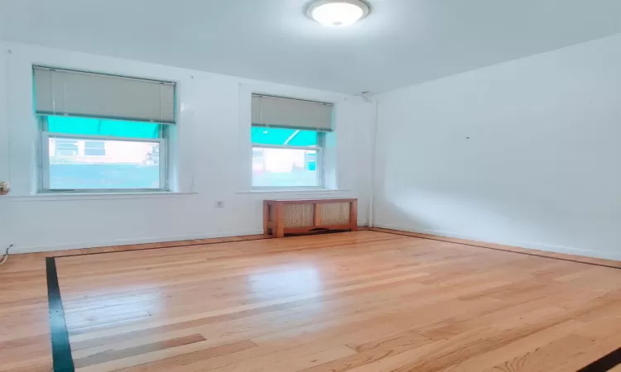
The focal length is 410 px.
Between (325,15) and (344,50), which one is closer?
(325,15)

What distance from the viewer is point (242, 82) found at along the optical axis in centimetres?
543

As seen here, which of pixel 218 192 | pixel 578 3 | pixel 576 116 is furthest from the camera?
pixel 218 192

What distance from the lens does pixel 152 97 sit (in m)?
4.84

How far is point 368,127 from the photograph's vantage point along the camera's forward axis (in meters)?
6.62

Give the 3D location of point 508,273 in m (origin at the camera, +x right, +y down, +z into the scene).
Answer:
(1.66, 0.73, 3.44)

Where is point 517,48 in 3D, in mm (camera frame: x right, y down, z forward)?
(2152, -1436, 4273)

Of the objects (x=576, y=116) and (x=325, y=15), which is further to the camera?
(x=576, y=116)

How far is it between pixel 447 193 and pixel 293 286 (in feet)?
10.6

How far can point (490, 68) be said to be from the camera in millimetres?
4945

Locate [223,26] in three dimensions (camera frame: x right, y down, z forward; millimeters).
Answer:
(-775, -1428, 3676)

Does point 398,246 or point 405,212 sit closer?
point 398,246

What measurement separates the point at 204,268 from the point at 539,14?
11.6 ft

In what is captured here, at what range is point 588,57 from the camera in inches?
162

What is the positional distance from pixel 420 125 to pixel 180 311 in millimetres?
4478

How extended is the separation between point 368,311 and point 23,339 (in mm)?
1783

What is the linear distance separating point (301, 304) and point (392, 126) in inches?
169

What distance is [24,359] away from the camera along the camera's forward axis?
175cm

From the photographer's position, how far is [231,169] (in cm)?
538

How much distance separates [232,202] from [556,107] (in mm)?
3936

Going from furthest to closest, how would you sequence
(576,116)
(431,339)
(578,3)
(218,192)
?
(218,192) > (576,116) > (578,3) > (431,339)

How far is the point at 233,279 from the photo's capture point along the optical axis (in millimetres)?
3184

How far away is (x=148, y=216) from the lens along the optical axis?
4.81 m
